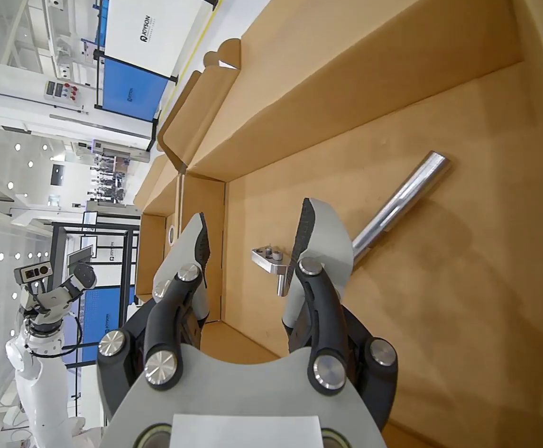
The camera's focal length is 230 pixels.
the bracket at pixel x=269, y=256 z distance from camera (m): 0.216
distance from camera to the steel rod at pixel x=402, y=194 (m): 0.133
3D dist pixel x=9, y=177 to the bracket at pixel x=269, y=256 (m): 5.983
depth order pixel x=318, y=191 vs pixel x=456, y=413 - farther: pixel x=318, y=191
